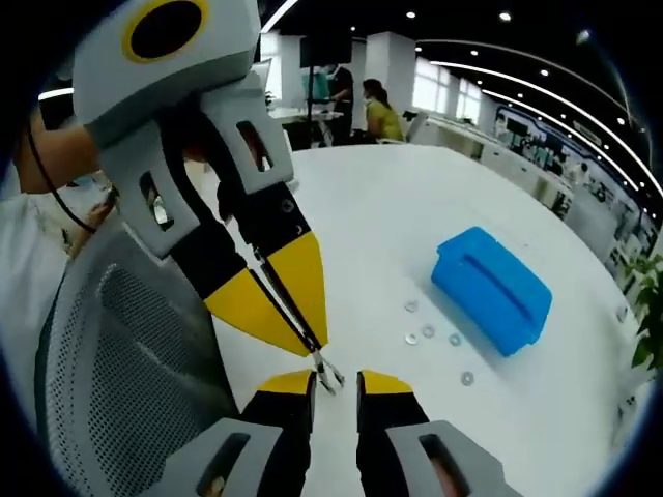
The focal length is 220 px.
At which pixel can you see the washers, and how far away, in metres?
(427, 332), 0.220 metres

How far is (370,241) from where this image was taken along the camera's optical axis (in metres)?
0.329

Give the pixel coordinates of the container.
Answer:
[492, 288]

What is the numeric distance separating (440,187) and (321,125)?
187.5 centimetres

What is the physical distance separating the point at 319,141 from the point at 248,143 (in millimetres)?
2507

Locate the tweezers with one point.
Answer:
(293,314)

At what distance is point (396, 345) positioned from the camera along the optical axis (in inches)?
8.30

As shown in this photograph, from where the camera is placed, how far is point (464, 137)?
2.542 metres

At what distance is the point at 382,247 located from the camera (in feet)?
1.053

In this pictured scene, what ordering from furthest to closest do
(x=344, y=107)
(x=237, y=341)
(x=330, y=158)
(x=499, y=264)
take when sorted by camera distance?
1. (x=344, y=107)
2. (x=330, y=158)
3. (x=499, y=264)
4. (x=237, y=341)

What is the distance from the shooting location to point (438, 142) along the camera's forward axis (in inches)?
98.38

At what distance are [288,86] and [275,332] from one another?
476.9 centimetres

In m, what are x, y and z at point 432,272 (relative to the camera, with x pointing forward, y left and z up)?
(0.270, -0.130, -0.012)

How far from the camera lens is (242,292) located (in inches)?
2.95

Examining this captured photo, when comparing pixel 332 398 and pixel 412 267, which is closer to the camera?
pixel 332 398

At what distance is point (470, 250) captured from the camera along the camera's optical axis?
0.999 ft

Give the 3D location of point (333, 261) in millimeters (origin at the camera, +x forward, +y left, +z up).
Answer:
(296, 2, 3)

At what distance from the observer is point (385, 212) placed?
394 millimetres

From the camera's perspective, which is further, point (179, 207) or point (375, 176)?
point (375, 176)

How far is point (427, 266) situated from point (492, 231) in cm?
23.9
